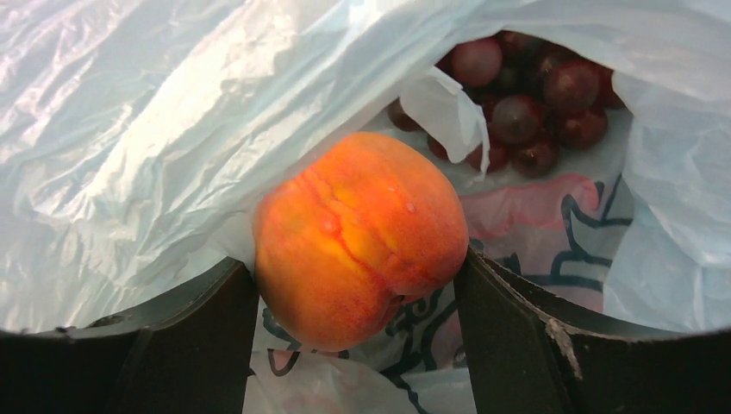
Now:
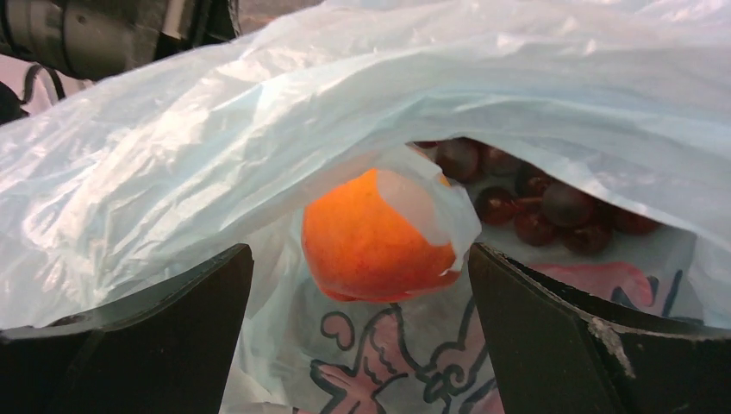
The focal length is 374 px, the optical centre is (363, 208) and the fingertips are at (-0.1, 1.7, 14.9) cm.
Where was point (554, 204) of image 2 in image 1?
[504, 121]
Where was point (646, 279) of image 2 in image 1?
[593, 184]
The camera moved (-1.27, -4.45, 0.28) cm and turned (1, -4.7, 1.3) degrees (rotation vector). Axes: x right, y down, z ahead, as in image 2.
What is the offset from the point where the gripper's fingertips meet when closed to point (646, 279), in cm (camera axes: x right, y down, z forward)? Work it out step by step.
In image 1: (593, 184)
Lens distortion: small
Without the rotation = (593, 184) rotated by (-1, 4.7, -1.3) degrees = (637, 184)
Parallax in y = 184 - 279 = -95 px
Pixels from centre = 184 - 208 = -24 px
Depth = (focal length * move down - pixels from centre * move ahead) / parallax = (374 * (-4.45) - (-24) * 0.28) / (-95) = (-1664.3 - (-6.72)) / (-95) = -1657.58 / (-95) = 17.4 cm
Right of the camera = (x - centre x) * depth / focal length = (646 - 363) * 17.4 / 374 = 13.2 cm
Down from the camera = (y - centre y) * depth / focal length = (279 - 208) * 17.4 / 374 = 3.3 cm
From the fingertips = (right, down, depth) - fingertips = (13.2, 3.3, 17.4) - (-0.1, 1.7, 14.9) = (13.3, 1.6, 2.5) cm
Is that point where the fingertips would close? no
